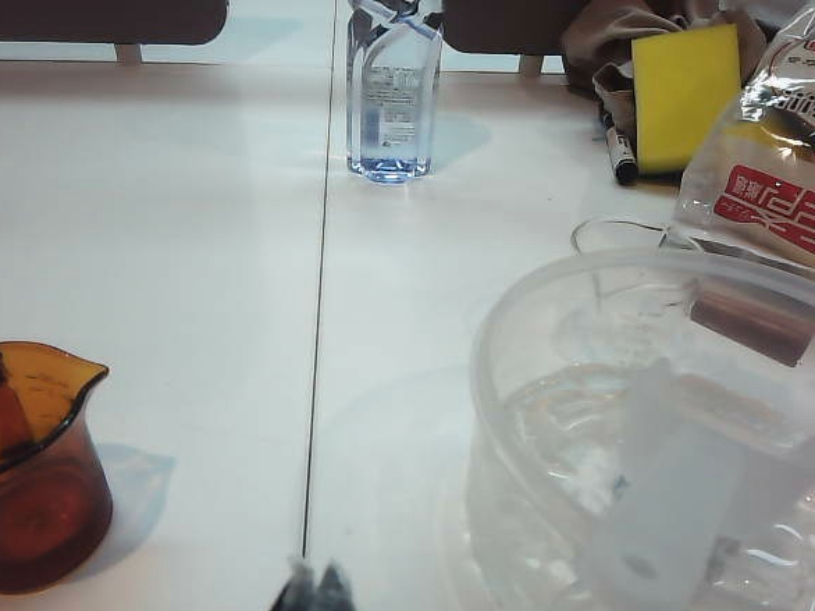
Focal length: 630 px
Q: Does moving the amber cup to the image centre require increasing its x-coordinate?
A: Yes
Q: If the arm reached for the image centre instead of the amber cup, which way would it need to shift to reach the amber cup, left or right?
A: Left
